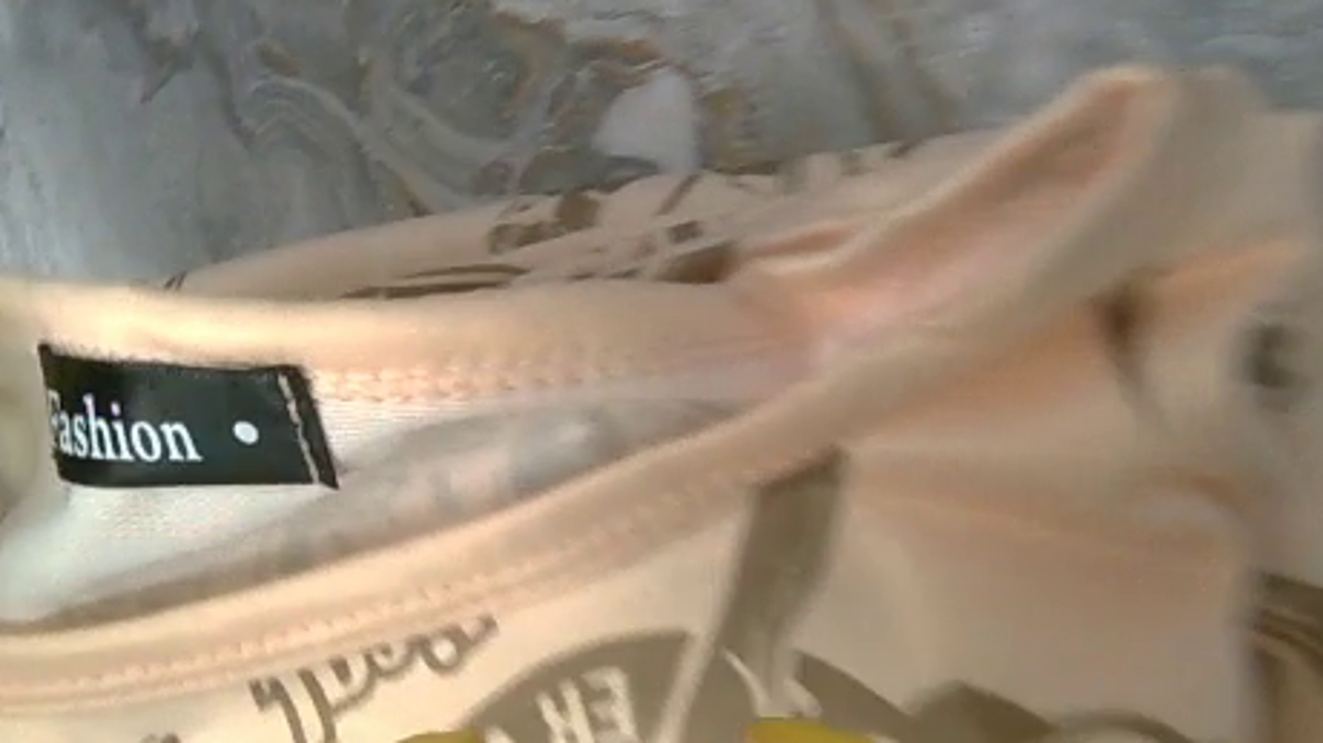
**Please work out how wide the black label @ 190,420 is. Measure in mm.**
roughly 16 mm

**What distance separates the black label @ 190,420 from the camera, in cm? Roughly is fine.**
roughly 14 cm

